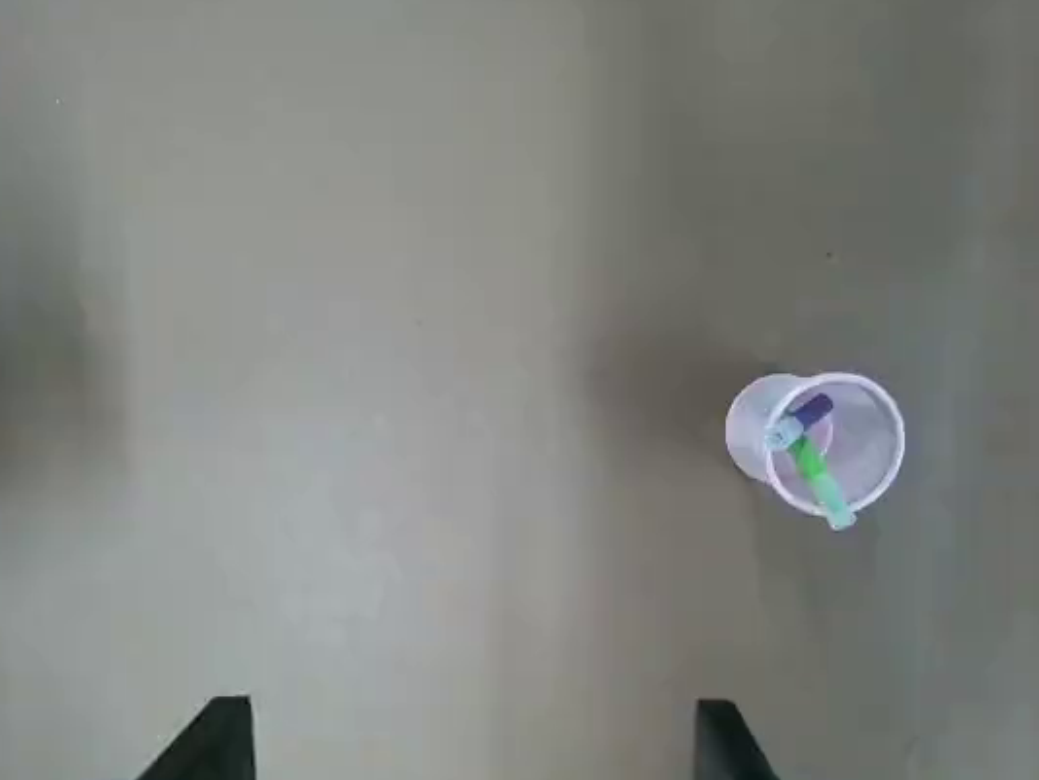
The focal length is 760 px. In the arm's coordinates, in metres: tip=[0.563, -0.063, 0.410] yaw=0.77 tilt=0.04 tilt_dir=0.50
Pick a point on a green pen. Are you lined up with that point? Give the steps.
Green pen: at (808, 460)
Spot straight below the gripper: (496, 458)
Error right in the image ≈ 0.201 m
Error up in the image ≈ 0.009 m
Image right, in the arm's axes = (cos(yaw), sin(yaw)) = (cos(0.77), sin(0.77)) = (0.718, 0.696)
Image up, in the arm's axes = (-sin(yaw), cos(yaw)) = (-0.696, 0.718)
Move = error right × image right + error up × image up = 0.201 × (0.718, 0.696) + 0.009 × (-0.696, 0.718) = (0.138, 0.146) m
Target = tip + move = (0.563, -0.063) + (0.138, 0.146) = (0.701, 0.083) m
Length of the move = √(0.138² + 0.146²) = 0.201 m
Lined up (within 0.02 m)? 0.201 ≥ 0.02, so no
